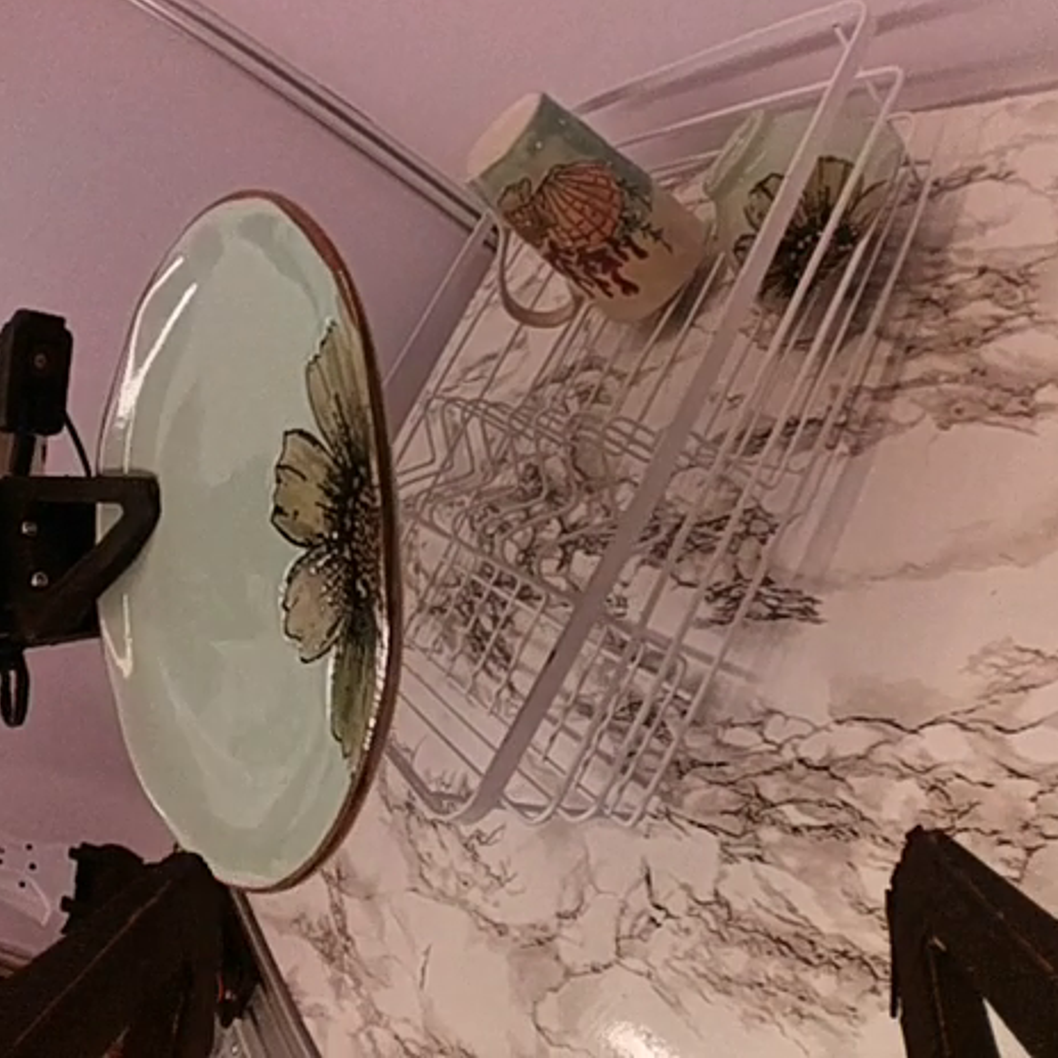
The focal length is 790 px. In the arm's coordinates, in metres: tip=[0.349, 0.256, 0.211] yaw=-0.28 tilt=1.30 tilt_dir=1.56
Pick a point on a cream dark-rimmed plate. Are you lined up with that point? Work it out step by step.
Cream dark-rimmed plate: at (249, 625)
Going straight down, the gripper lands at: (981, 954)
Gap right in the picture ≈ -0.111 m
Gap up in the picture ≈ 0.092 m
Picture right, in the arm's axes = (cos(yaw), sin(yaw)) = (cos(-0.28), sin(-0.28)) = (0.961, -0.276)
Picture up, in the arm's axes = (-sin(yaw), cos(yaw)) = (0.276, 0.961)
Move = gap right · picture right + gap up · picture up = -0.111 · (0.961, -0.276) + 0.092 · (0.276, 0.961) = (-0.081, 0.119) m
Goal = tip + move = (0.349, 0.256) + (-0.081, 0.119) = (0.268, 0.375) m
Length of the move = √((-0.081)² + 0.119²) = 0.144 m
Lined up (within 0.02 m)? 0.144 ≥ 0.02, so no
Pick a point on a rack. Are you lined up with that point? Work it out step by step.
Rack: at (598, 493)
Going straight down, the gripper lands at: (981, 954)
Gap right in the picture ≈ -0.148 m
Gap up in the picture ≈ 0.306 m
Picture right, in the arm's axes = (cos(yaw), sin(yaw)) = (cos(-0.28), sin(-0.28)) = (0.961, -0.276)
Picture up, in the arm's axes = (-sin(yaw), cos(yaw)) = (0.276, 0.961)
Move = gap right · picture right + gap up · picture up = -0.148 · (0.961, -0.276) + 0.306 · (0.276, 0.961) = (-0.058, 0.335) m
Goal = tip + move = (0.349, 0.256) + (-0.058, 0.335) = (0.291, 0.591) m
Length of the move = √((-0.058)² + 0.335²) = 0.340 m
Lined up (within 0.02 m)? 0.340 ≥ 0.02, so no
